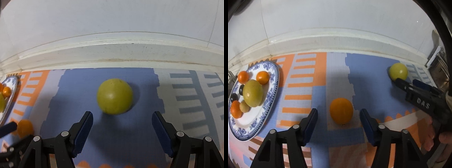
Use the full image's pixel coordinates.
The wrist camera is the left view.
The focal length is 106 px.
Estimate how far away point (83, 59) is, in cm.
22.6
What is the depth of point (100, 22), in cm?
18.0
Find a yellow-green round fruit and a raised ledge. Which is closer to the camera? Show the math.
Yellow-green round fruit: pixel (115, 96), depth ≈ 12.1 cm
Raised ledge: pixel (120, 51), depth ≈ 21.2 cm
Compare the depths: 12.1 < 21.2
Answer: yellow-green round fruit
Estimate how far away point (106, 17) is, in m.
0.17
